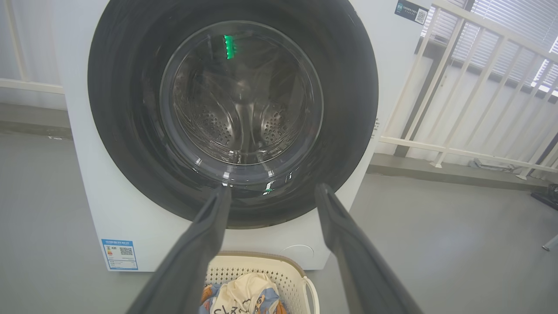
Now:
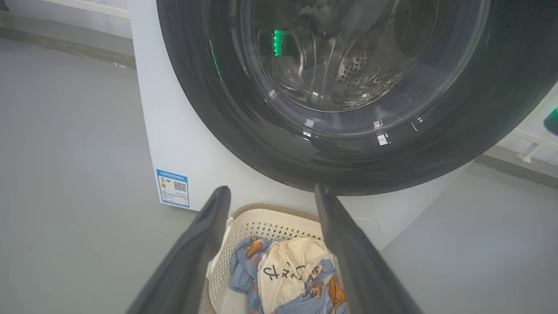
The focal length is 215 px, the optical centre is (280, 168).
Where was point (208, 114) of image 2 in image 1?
[143, 185]
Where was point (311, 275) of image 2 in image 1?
[256, 306]
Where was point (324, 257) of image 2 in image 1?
[266, 286]
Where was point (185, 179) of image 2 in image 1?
[130, 243]
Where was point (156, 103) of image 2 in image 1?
[96, 182]
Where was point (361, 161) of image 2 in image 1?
[275, 200]
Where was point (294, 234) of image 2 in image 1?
[240, 273]
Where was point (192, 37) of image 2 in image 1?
[123, 132]
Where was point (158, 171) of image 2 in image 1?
[103, 240]
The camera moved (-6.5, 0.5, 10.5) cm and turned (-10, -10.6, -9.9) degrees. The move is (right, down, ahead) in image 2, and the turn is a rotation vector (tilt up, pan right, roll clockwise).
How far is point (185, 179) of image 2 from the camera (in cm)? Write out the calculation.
In image 1: (130, 243)
Lens distortion: small
With the camera's turn undone = (130, 243) rotated by (10, 10.6, 9.9) degrees = (181, 178)
Shift in x = 181 - 185 = -4 px, too small to triangulate
Estimated depth ≈ 46.4 cm
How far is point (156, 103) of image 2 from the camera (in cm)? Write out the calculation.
In image 1: (96, 182)
Lens distortion: too large to triangulate
Estimated depth ≈ 35.8 cm
